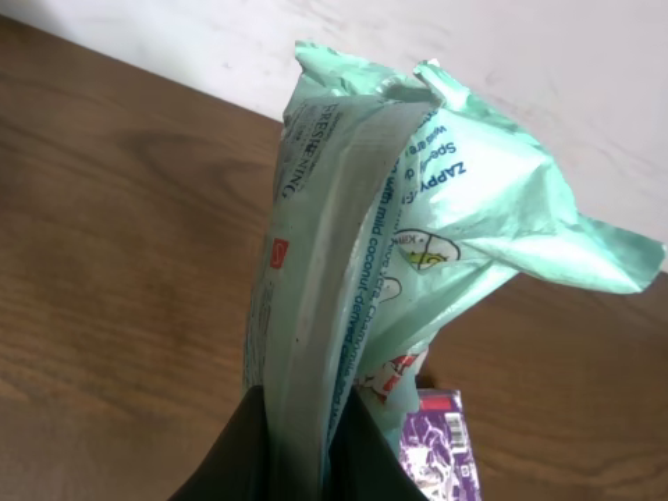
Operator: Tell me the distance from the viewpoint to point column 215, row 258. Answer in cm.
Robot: Around 43.0 cm.
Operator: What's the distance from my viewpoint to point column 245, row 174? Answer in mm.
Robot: Estimated at 488 mm.
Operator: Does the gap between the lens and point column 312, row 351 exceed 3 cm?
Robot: Yes.
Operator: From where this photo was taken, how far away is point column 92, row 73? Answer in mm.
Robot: It's roughly 455 mm from the lens.
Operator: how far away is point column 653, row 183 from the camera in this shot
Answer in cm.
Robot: It's about 59.6 cm away.
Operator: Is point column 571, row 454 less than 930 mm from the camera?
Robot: Yes.
